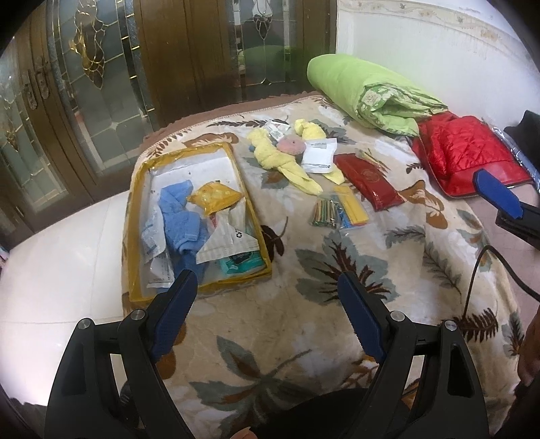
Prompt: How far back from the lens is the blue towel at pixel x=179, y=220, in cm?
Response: I'd estimate 26.2 centimeters.

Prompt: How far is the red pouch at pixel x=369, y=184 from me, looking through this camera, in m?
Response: Depth: 0.343 meters.

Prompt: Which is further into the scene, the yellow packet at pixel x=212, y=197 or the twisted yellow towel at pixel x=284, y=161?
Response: The more distant is the twisted yellow towel.

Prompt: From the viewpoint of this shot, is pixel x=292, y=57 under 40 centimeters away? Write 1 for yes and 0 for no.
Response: 0

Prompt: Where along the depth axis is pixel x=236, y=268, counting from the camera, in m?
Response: Approximately 0.252 meters.

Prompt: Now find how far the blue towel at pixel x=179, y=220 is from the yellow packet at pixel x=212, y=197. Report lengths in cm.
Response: Around 6.3 centimeters.

